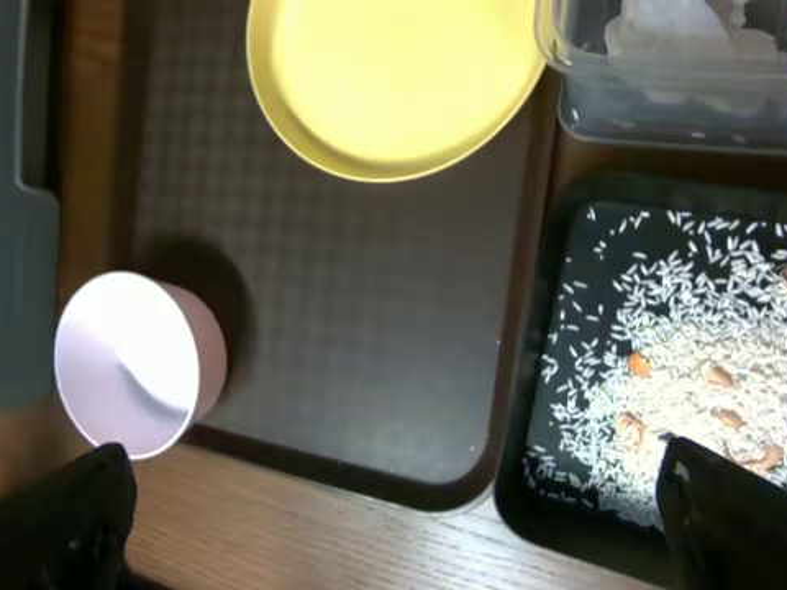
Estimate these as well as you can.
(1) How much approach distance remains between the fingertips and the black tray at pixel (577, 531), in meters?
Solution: 0.133 m
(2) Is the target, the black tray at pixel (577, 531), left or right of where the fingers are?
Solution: right
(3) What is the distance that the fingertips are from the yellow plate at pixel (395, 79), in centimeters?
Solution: 27.3 cm
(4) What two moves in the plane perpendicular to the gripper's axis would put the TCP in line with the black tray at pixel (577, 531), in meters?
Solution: 0.102 m right; 0.163 m down
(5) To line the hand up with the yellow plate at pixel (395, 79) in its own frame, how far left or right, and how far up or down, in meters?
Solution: 0.004 m right; 0.056 m up
